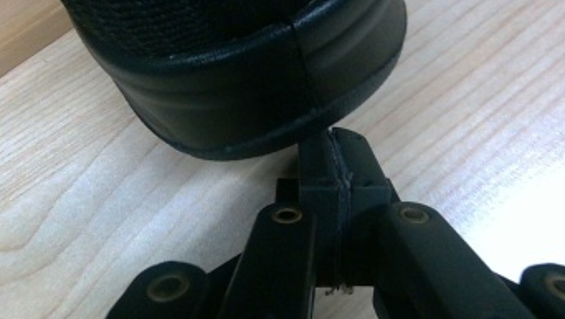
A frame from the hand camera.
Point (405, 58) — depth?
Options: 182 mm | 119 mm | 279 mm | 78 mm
119 mm
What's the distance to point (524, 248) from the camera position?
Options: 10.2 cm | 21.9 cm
10.2 cm
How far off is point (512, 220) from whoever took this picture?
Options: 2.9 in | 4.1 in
4.1 in
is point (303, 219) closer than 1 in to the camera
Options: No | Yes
No
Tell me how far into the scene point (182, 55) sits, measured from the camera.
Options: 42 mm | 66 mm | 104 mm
66 mm
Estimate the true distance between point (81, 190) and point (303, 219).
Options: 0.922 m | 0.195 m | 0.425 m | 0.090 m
0.090 m
